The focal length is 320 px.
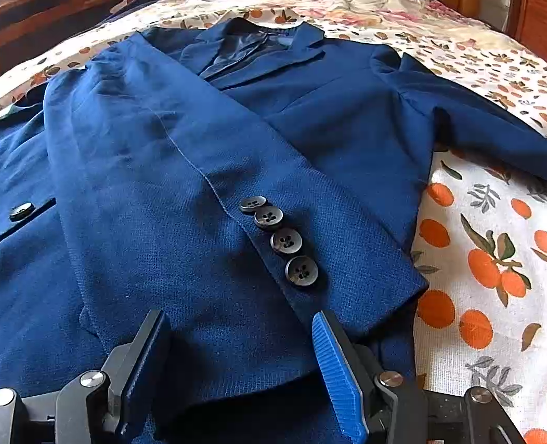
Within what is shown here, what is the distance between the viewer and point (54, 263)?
5.23 inches

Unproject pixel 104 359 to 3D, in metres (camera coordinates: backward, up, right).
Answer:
(-0.101, -0.052, -0.064)

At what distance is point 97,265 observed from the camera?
4.88 inches

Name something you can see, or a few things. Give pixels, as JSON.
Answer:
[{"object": "orange-print sheet", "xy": [530, 298]}]

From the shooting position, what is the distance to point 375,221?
138mm

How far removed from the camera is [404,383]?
0.235 ft

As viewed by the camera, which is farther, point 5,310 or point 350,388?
point 5,310

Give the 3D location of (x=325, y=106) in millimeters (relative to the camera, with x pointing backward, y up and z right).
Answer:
(-230, 88, 41)

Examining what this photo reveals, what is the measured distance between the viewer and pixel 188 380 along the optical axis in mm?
96

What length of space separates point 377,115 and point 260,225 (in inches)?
5.73

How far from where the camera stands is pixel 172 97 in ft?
0.85

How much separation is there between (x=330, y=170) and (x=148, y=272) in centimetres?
11.8

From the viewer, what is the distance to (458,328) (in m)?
0.12

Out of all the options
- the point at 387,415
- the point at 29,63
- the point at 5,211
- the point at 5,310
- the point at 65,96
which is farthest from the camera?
the point at 29,63

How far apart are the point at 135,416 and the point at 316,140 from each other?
0.18 meters

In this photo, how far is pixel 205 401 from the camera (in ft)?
0.30

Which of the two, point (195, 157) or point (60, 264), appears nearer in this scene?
point (60, 264)

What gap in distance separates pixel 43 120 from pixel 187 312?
0.908 feet
